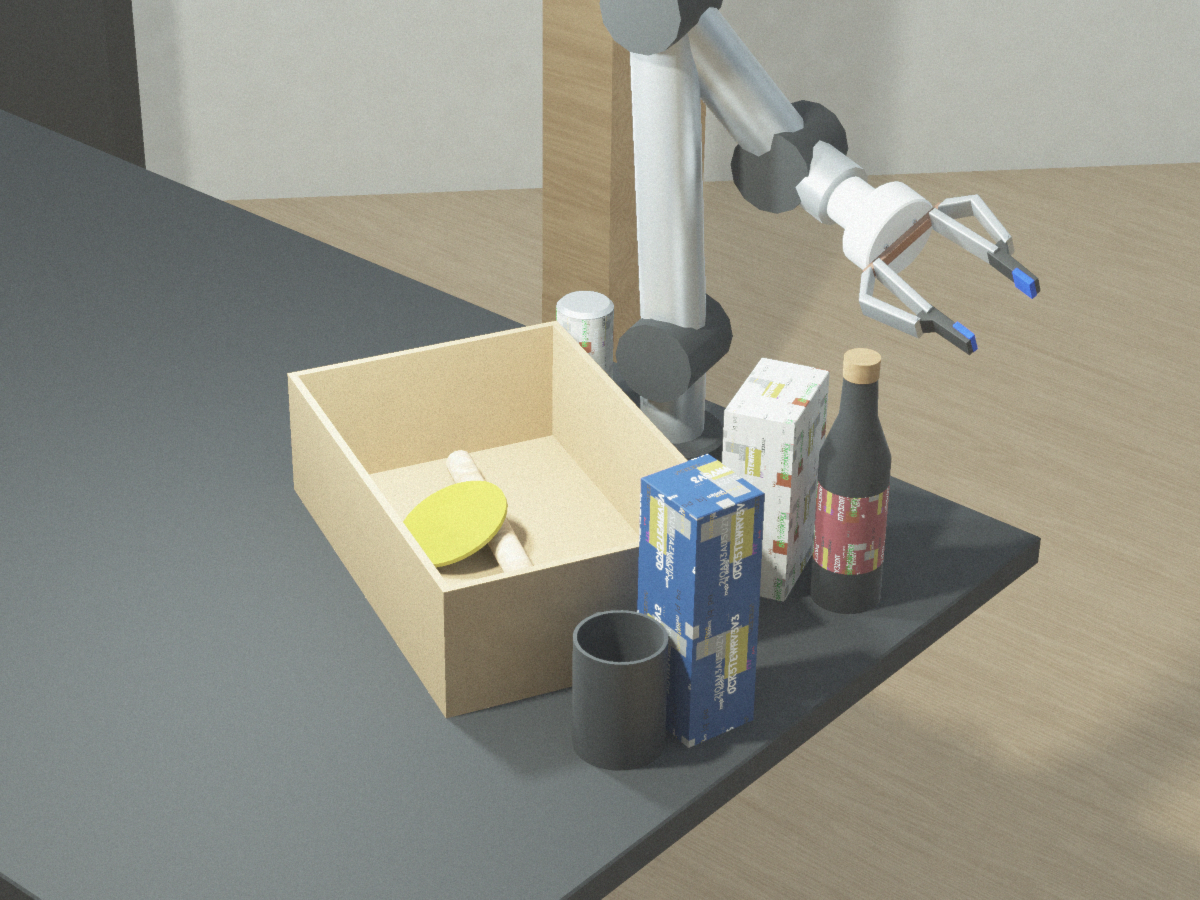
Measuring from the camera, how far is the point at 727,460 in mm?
2124

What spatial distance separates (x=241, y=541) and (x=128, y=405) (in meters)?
0.277

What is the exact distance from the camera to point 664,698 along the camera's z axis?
1964 millimetres

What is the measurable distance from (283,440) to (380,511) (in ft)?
1.136

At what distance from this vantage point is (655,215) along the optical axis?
2.223m

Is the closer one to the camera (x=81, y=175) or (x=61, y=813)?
(x=61, y=813)

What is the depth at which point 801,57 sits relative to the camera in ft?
15.699

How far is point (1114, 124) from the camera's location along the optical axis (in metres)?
4.934

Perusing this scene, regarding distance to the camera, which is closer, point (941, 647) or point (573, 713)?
point (573, 713)

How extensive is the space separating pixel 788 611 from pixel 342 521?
38.9 centimetres

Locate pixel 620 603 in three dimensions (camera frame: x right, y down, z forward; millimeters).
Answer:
(16, 123, 2043)

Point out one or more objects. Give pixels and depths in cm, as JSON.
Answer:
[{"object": "coaster", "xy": [457, 520], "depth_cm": 222.2}, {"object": "box", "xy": [780, 461], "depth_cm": 210.5}]

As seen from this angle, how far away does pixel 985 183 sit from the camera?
4.899 metres

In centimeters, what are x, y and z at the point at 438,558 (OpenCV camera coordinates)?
(-13.9, 9.3, 219.1)

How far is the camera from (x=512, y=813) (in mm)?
1921

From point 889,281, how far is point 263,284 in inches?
30.89

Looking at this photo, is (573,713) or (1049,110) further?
(1049,110)

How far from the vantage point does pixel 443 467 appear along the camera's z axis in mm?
2352
